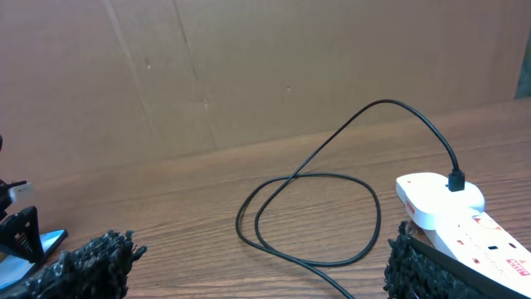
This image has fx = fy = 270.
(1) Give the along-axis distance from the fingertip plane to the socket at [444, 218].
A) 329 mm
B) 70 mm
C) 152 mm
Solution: C) 152 mm
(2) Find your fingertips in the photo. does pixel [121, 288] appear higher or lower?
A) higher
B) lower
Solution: B) lower
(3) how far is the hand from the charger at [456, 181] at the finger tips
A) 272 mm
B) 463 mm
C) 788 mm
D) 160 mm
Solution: A) 272 mm
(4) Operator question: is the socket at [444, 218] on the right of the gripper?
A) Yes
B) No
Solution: A) Yes
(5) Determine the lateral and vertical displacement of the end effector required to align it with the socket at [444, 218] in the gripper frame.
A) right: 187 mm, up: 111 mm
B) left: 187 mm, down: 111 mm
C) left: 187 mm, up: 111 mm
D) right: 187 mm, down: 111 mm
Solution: D) right: 187 mm, down: 111 mm
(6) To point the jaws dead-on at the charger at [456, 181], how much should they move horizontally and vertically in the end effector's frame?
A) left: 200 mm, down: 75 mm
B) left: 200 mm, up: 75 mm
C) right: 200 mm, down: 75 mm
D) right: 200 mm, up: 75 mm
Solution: C) right: 200 mm, down: 75 mm
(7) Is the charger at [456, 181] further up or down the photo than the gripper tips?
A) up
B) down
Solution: A) up
